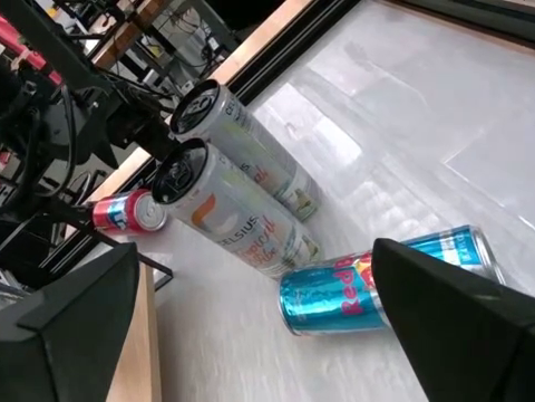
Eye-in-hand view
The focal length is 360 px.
The alignment correction needed for the blue can near (329, 299) in the gripper frame is 2.5 inches right and 3.6 inches down.
The along-axis distance from the fingertips to the red can near (128, 213) works out to 14.2 inches.
The red can near (128, 213) lies to the gripper's left.
Ignoring sideways offset, the blue can near (329, 299) is ahead of the fingertips along the approach axis by 4.2 inches.
